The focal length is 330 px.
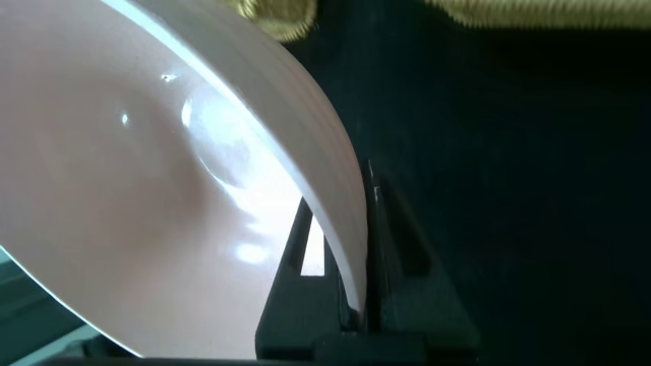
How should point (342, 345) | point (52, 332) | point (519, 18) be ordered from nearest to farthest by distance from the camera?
point (342, 345) < point (519, 18) < point (52, 332)

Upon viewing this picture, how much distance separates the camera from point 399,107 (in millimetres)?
233

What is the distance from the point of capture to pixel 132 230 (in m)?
0.161

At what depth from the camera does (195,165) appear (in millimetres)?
167

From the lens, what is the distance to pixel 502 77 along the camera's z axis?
0.638 ft

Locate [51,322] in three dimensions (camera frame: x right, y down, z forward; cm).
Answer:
(-148.3, 74.3, 178.2)

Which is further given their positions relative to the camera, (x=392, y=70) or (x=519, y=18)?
(x=392, y=70)

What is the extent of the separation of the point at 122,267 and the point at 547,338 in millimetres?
260

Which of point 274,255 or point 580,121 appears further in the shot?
point 580,121

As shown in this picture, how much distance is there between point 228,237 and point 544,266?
0.638ft

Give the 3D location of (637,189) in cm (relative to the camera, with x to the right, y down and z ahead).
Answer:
(16.7, 0.2, 17.4)

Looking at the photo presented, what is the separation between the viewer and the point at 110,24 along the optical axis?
121 millimetres

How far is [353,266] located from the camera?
7.5 cm

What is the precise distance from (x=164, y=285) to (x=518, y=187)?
0.685 ft

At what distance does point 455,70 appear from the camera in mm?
207

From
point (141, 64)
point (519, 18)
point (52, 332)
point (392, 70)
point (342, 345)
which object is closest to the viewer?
point (342, 345)

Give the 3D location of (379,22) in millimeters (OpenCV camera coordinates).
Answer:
(39, -112, 225)

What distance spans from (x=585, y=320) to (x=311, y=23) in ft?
0.900

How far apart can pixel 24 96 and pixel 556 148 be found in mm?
261

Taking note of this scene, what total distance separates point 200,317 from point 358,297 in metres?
0.107

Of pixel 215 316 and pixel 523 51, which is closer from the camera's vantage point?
pixel 215 316

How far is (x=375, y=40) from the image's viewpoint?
23.0 cm

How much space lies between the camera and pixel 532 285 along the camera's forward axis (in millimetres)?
215
